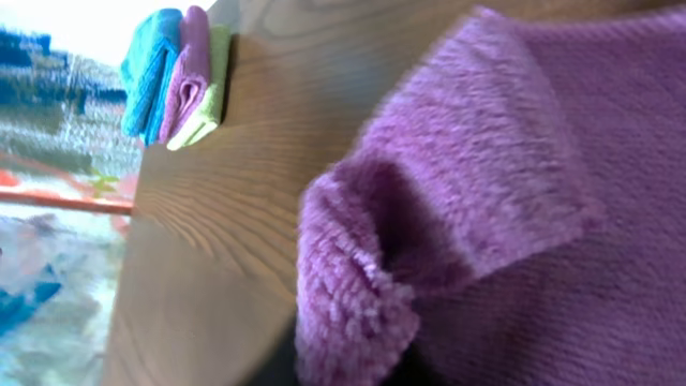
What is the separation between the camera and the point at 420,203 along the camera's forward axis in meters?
0.106

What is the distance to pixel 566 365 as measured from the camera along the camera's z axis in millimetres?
108

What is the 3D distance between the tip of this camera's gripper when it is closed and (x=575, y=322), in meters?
0.076

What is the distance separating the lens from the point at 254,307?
277mm

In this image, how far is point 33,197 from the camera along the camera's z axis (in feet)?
2.728

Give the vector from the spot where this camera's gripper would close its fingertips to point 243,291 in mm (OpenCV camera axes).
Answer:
(-82, 50, 201)

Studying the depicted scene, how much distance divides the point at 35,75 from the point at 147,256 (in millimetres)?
609

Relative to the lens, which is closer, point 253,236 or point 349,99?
point 349,99

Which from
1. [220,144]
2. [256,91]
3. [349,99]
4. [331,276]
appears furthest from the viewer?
[220,144]

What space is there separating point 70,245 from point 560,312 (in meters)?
1.068

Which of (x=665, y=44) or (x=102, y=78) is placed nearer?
(x=665, y=44)

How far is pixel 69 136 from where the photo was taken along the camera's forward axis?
2.804 ft

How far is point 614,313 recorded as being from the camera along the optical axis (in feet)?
0.340

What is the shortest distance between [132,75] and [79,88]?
22.08 inches

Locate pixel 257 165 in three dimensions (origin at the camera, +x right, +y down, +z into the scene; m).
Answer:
(-0.074, -0.023, 0.312)

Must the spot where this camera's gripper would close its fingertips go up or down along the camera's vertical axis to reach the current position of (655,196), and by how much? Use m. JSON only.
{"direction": "up", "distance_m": 0.033}

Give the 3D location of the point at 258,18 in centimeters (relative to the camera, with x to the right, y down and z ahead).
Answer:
(-8.6, -18.4, 36.8)

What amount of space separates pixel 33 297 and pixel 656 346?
1.130 m

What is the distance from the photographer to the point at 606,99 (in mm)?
115

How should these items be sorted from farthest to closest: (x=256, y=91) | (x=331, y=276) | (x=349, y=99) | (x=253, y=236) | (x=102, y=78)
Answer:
(x=102, y=78) > (x=256, y=91) > (x=253, y=236) > (x=349, y=99) > (x=331, y=276)

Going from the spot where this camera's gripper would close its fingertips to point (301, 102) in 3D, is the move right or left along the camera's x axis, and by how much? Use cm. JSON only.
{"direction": "left", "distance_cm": 3.0}

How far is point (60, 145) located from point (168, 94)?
2.181 ft

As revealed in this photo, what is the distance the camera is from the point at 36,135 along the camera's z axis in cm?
82.5

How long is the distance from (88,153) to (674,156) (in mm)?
1072

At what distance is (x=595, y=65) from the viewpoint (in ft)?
0.390

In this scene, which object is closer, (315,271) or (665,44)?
(315,271)

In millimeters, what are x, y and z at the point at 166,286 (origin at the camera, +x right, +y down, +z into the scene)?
(-232, 128, 463)
